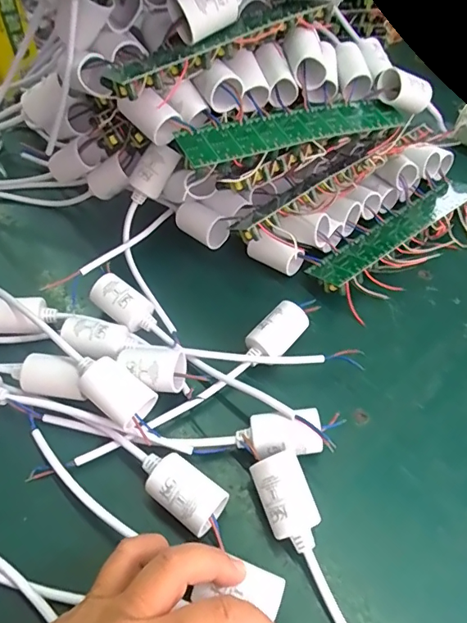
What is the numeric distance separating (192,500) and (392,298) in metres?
0.235

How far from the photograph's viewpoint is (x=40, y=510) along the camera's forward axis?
292 mm

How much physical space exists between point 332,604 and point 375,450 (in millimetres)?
96

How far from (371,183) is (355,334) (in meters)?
0.158

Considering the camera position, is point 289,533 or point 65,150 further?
point 65,150

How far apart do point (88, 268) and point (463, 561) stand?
31.5cm

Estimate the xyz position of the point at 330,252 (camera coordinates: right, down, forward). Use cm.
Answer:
(8.4, -5.1, 41.4)

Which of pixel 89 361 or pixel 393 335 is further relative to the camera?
pixel 393 335

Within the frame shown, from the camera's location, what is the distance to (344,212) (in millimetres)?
419

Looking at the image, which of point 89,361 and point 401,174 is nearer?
point 89,361

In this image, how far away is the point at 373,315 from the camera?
1.285 feet

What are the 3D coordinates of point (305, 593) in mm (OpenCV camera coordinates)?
(40, 157, 269)

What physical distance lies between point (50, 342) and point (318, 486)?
22.7 cm

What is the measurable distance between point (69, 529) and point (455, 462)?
0.245 meters

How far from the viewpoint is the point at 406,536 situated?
0.941 ft

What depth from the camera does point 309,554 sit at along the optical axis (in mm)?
269

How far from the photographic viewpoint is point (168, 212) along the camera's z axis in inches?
17.10

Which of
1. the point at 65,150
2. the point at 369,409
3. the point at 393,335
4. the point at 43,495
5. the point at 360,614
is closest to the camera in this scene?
the point at 360,614

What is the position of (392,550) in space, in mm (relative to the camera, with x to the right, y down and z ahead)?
(93, 140, 282)

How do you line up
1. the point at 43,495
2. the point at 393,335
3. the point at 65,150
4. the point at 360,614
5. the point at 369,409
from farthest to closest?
1. the point at 65,150
2. the point at 393,335
3. the point at 369,409
4. the point at 43,495
5. the point at 360,614

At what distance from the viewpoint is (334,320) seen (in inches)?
15.31

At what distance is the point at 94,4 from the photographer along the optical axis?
1.037 ft

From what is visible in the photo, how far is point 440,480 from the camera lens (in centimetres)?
30.6
